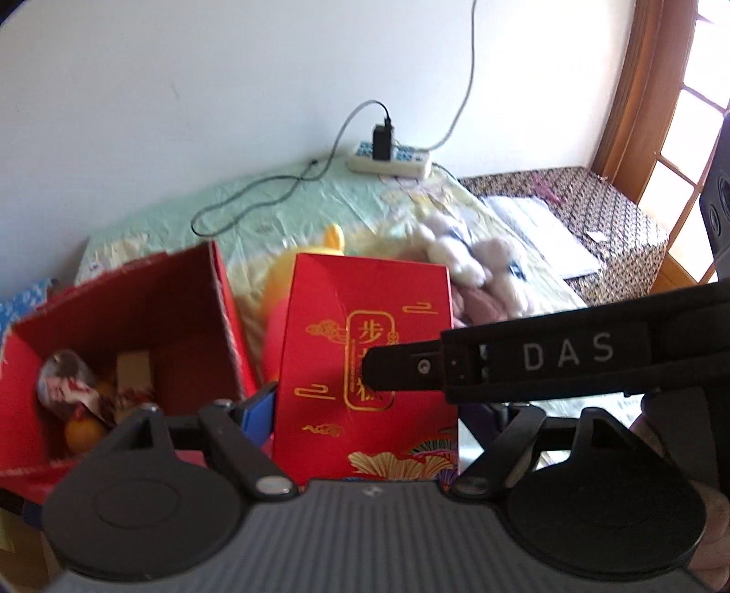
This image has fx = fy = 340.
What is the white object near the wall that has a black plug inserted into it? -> It is a power strip.
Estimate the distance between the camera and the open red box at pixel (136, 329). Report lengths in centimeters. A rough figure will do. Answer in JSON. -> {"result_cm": 33}
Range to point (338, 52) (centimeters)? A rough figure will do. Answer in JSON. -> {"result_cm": 54}
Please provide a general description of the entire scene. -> A black gripper is positioned in front of a red item decorated with gold designs and Chinese characters. An open red box holding several items stands to the left, and plush toys lie on the cloth-covered table behind. A pale wall forms the background, with a wood-framed glass door or window at the right.
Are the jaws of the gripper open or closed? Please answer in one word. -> Open
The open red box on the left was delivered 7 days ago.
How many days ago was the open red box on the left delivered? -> It was delivered 7 days ago.
